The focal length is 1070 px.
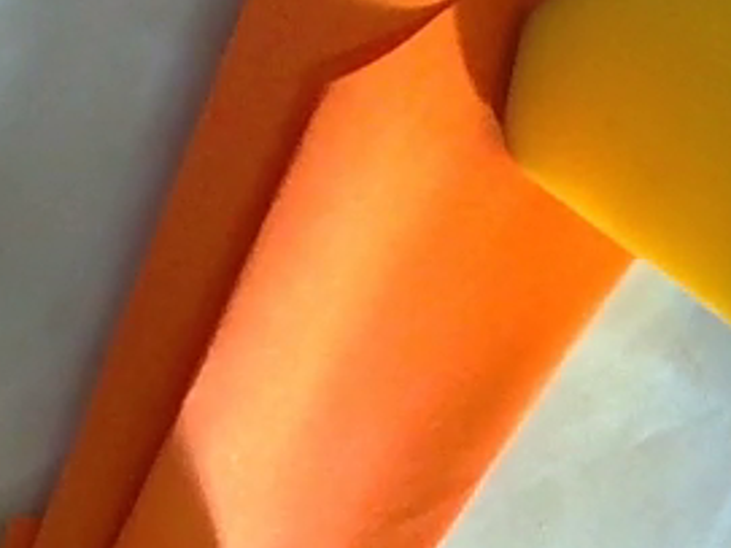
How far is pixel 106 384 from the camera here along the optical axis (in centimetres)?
7.9

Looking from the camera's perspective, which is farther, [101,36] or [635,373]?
[635,373]

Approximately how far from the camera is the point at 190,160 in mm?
79

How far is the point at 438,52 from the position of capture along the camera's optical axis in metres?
0.092

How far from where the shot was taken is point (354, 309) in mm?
92

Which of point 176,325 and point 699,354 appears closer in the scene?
point 176,325

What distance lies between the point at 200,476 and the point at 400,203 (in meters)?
0.029

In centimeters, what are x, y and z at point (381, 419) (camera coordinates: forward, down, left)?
(9.8, 1.3, -0.1)

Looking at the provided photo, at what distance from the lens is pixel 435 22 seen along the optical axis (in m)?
0.091

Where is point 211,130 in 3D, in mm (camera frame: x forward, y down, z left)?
(80, -11, 12)

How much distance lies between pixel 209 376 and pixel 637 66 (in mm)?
42

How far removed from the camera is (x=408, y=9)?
0.089 meters

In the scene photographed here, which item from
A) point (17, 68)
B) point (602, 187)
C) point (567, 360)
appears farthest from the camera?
point (567, 360)

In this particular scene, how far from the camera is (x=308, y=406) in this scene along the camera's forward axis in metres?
0.091

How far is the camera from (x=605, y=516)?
129mm

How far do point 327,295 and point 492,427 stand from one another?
1.12 inches

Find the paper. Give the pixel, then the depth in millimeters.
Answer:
(381, 336), 95 millimeters
